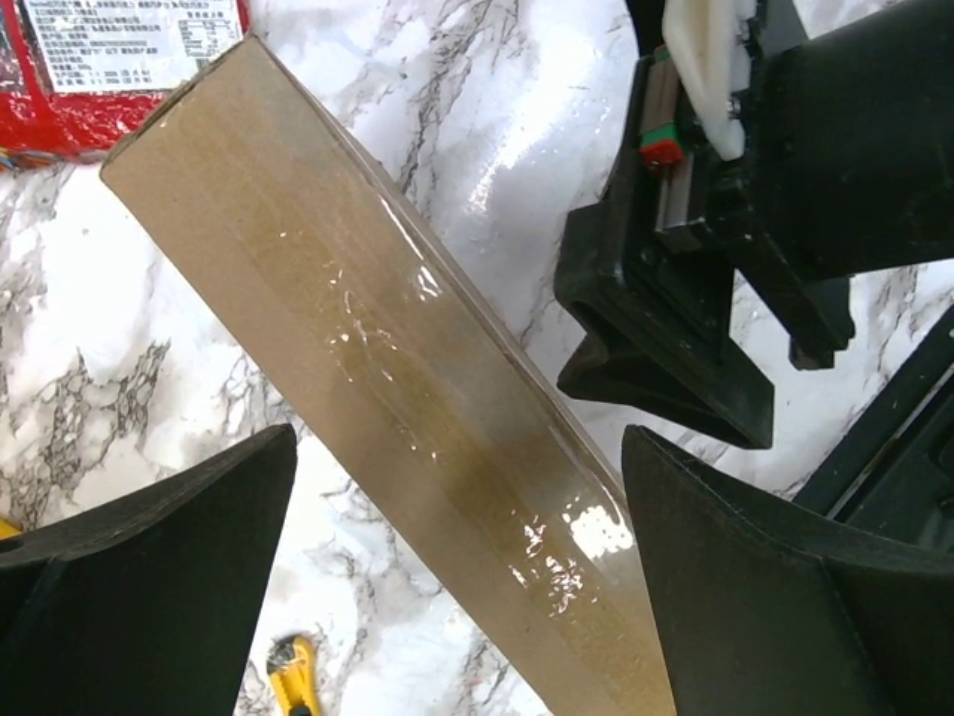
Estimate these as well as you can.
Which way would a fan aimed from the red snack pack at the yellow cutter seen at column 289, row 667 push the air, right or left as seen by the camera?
right
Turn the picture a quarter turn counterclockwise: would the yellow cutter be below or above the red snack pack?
above
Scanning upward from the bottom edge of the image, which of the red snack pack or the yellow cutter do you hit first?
the yellow cutter
